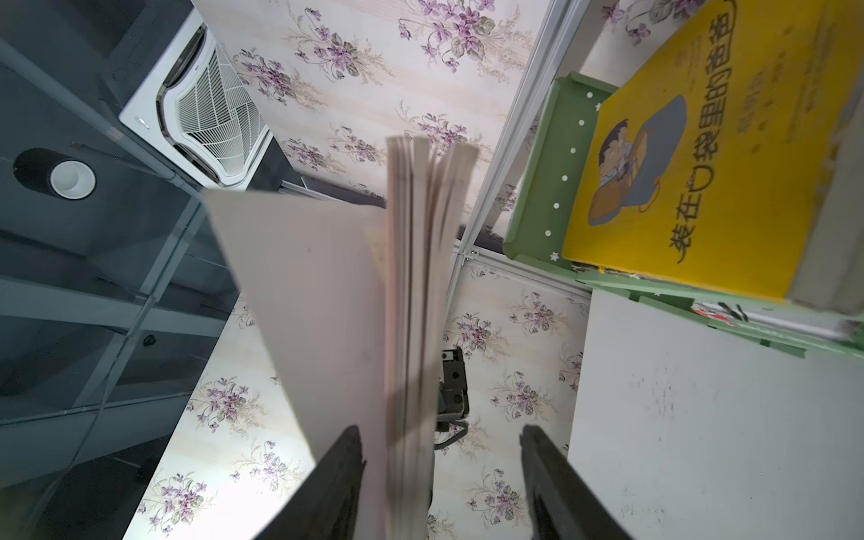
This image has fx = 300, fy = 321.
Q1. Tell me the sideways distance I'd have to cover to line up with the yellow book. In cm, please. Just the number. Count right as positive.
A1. +12.8

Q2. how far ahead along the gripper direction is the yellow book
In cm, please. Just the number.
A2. 8.6

